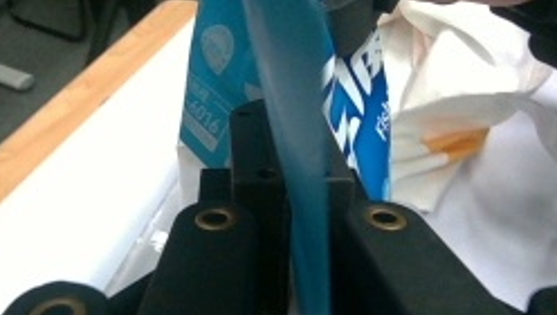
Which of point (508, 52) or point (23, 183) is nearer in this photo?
point (23, 183)

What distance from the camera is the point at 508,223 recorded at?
401 mm

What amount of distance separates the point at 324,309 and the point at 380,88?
0.111 meters

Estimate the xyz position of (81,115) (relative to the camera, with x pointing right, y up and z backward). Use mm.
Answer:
(-216, 45, -514)

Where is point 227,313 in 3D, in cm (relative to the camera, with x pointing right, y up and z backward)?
(-0.6, -1.8, -5.6)

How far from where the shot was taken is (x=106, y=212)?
1.319 feet

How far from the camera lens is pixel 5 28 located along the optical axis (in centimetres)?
180.5

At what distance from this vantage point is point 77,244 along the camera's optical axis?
380mm

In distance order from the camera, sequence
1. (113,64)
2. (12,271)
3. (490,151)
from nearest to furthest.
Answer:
(12,271) → (490,151) → (113,64)

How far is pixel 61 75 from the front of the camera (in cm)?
158.0

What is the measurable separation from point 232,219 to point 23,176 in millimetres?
444

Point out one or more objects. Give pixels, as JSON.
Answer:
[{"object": "blue film", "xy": [299, 194]}]

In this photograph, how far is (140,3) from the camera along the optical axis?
1613 mm

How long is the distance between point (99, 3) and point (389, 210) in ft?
5.558

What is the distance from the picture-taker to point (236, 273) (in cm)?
6.3

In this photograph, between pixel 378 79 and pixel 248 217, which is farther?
pixel 378 79

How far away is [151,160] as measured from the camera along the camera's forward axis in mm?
445

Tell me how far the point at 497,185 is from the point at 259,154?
0.387m
